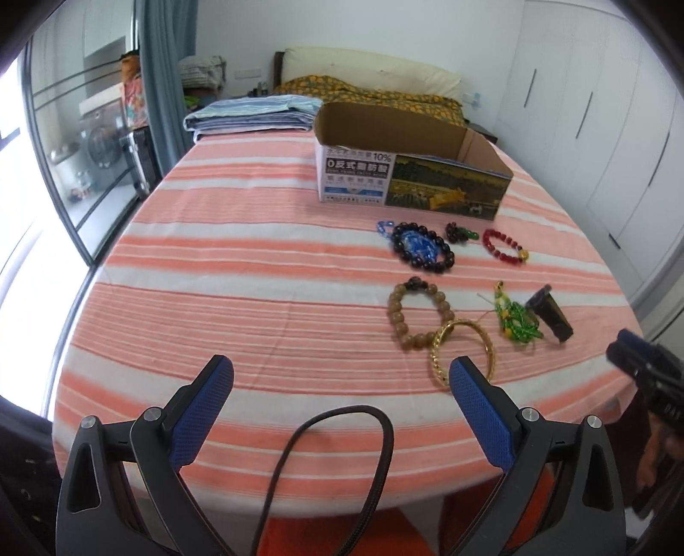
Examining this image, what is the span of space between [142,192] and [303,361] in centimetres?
207.7

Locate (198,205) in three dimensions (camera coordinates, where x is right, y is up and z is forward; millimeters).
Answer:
(-193, 107, 314)

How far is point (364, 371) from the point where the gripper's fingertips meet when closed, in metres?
0.075

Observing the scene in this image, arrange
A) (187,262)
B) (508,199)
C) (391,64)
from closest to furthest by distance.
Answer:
(187,262), (508,199), (391,64)

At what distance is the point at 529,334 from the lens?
0.218 metres

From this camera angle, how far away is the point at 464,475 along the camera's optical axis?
0.141m

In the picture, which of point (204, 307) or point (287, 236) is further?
point (287, 236)

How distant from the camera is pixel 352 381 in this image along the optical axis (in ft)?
0.622

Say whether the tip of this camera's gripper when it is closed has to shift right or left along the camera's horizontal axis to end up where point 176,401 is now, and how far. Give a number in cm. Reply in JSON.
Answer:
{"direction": "left", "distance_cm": 5.4}

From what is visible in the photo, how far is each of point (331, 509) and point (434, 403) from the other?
111mm

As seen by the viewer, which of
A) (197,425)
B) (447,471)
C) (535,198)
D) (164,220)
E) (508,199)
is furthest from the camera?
(535,198)

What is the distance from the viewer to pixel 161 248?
257 mm

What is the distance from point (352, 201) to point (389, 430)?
0.904ft

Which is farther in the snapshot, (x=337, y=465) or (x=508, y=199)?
(x=508, y=199)

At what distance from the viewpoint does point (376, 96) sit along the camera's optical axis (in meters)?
1.814

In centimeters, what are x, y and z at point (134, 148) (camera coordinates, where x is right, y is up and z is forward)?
(-137.1, 90.4, 119.3)

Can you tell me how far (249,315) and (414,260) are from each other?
17.5 cm

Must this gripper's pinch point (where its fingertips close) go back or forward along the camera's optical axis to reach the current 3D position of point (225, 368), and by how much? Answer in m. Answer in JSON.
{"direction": "back", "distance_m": 0.032}

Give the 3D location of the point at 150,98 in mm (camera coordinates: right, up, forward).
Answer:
(-1176, 1150, 1006)

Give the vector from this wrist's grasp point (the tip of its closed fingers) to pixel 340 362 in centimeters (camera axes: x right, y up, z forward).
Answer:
(0.1, -2.6, 6.9)

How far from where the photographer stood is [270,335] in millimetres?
208

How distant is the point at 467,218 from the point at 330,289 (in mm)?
251

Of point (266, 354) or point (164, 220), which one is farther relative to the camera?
point (164, 220)

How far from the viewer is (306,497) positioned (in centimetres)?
12.9

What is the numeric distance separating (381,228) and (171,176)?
0.368 m

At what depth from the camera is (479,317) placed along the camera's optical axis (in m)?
0.240

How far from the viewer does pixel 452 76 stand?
1.778 metres
